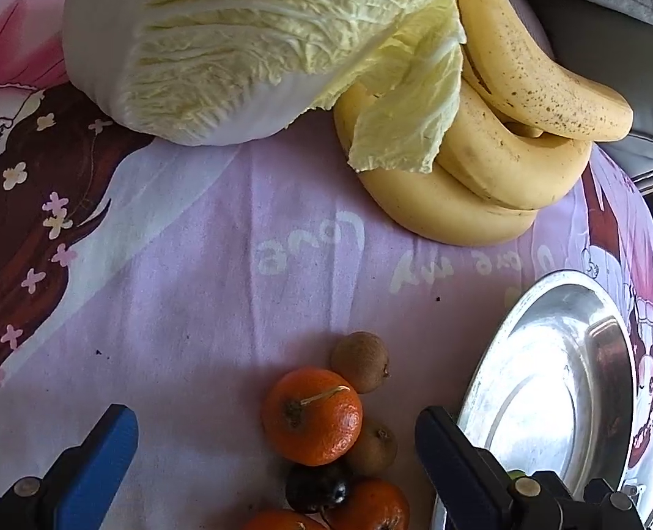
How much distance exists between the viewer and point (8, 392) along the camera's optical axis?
0.329 feet

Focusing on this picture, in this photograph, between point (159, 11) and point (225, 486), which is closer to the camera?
point (159, 11)

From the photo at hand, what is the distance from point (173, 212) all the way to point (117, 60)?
0.07 m

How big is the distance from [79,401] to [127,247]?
6.4 cm

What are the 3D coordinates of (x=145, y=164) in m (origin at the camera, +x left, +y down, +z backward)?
(0.077, -0.046, -0.146)

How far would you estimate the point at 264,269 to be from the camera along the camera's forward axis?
154mm

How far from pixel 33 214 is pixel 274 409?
0.13 meters

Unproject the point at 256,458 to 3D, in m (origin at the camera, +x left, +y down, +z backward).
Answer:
(0.027, 0.078, -0.135)

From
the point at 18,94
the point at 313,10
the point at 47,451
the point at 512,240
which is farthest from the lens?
the point at 512,240

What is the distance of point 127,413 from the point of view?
92mm

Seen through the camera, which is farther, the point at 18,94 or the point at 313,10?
the point at 18,94

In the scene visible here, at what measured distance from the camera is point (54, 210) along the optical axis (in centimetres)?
12.5

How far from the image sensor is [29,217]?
11.9 cm

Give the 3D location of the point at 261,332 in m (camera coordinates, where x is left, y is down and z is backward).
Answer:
(0.026, 0.027, -0.147)

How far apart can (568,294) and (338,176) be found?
164 mm

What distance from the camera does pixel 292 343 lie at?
0.498 feet

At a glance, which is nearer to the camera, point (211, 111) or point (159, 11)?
point (159, 11)

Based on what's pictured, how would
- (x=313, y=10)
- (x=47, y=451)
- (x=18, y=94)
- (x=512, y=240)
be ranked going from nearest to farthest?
(x=313, y=10)
(x=47, y=451)
(x=18, y=94)
(x=512, y=240)

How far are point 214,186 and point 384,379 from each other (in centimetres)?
11.6

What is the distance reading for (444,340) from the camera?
18.6 centimetres

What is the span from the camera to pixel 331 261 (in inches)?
6.58

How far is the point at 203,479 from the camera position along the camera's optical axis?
0.12 m

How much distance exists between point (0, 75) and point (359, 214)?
0.675 feet
